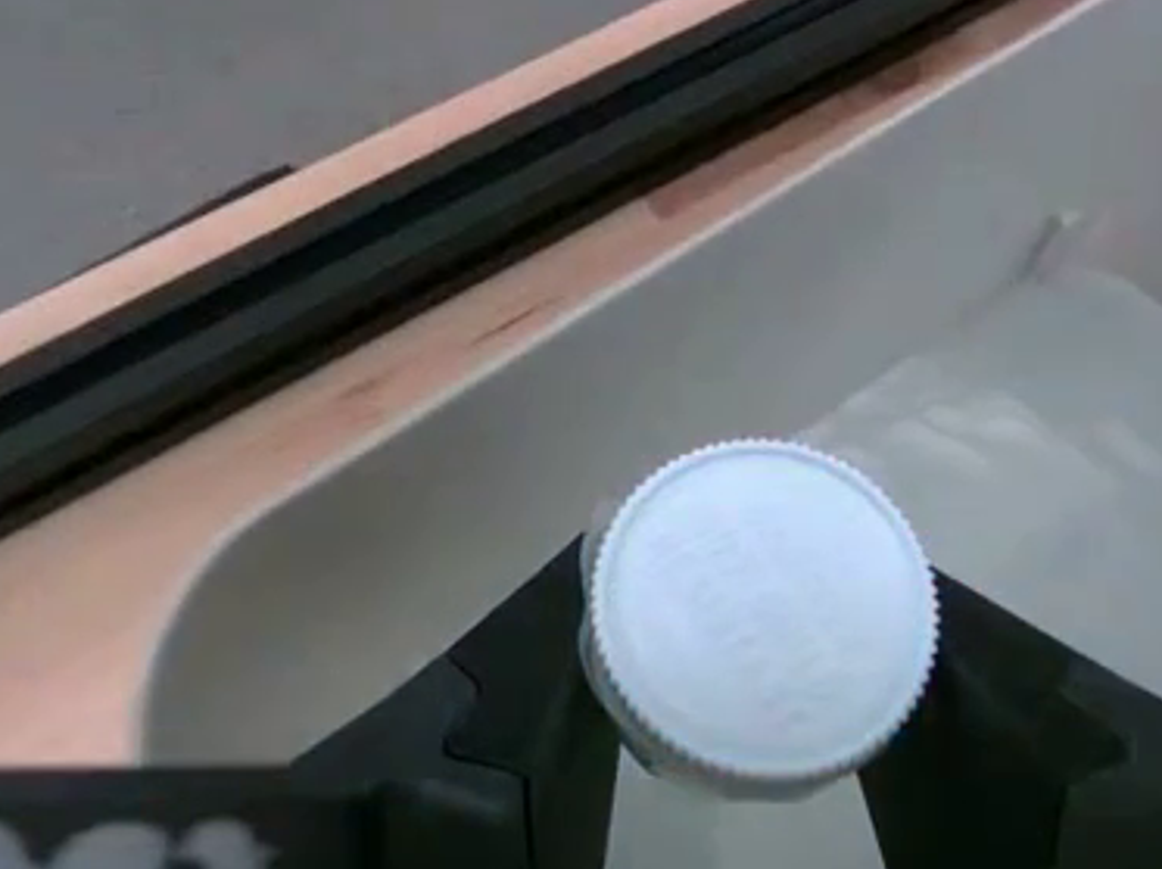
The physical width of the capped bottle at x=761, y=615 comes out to 1.1 in.
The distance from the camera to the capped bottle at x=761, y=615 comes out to 3.0 in.
